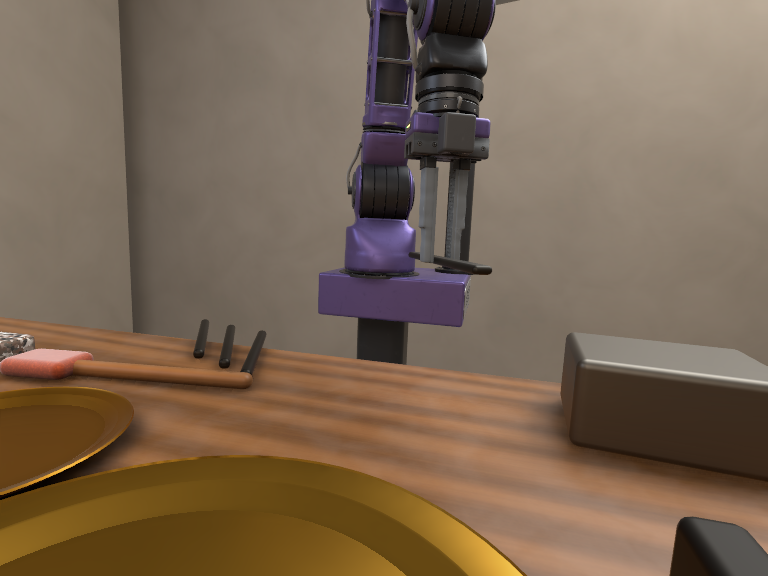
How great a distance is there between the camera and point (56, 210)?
6.775 feet

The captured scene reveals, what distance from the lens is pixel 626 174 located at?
6.345 feet

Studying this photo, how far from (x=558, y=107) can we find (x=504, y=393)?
1912 millimetres

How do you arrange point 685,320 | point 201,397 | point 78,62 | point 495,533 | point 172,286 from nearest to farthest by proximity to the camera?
1. point 495,533
2. point 201,397
3. point 685,320
4. point 78,62
5. point 172,286

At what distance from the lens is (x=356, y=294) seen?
757mm

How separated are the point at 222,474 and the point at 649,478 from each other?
0.318m

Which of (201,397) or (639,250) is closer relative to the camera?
(201,397)

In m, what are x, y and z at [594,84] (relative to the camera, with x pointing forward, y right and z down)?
(1.921, 0.978, -0.946)

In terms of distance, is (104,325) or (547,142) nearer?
(547,142)

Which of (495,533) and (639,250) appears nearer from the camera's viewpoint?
(495,533)

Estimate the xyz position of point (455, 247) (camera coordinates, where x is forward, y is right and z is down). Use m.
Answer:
(0.443, 0.077, -0.043)

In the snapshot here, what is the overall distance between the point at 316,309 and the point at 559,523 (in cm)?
220.2

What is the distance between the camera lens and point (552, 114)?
1.979 m

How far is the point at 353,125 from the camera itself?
7.290 feet

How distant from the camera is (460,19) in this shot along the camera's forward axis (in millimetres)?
394

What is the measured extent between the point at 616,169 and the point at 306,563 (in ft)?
7.144

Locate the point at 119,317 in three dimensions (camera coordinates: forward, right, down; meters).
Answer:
(2.467, -1.579, 0.176)

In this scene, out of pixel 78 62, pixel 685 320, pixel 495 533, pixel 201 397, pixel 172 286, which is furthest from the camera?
pixel 172 286

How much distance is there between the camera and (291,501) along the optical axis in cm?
26.2

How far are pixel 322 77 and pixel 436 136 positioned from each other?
210.4cm

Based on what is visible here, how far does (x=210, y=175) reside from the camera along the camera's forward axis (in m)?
2.471

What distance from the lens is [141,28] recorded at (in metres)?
2.463
